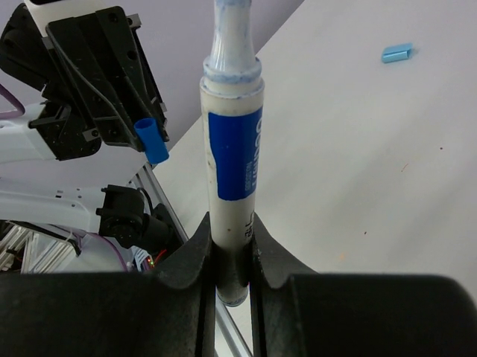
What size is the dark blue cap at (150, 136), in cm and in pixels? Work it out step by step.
True size: about 3.2 cm
Edges: (143, 119), (160, 162)
Size in pixels = sqrt((160 - 143)^2 + (162 - 119)^2) = 46 px
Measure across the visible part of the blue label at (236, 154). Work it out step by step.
True size: about 1.2 cm
Edges: (212, 154), (258, 154)
Size in pixels = 258 - 212 = 46 px
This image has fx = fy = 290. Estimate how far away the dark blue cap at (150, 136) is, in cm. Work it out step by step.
Depth = focal length * true size / size in pixels = 290 * 3.2 / 46 = 20.2 cm
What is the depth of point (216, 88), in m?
0.062
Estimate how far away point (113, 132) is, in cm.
23.0
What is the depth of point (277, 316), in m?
0.049
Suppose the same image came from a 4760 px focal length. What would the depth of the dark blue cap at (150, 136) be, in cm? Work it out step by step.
Depth = focal length * true size / size in pixels = 4760 * 3.2 / 46 = 331.1 cm
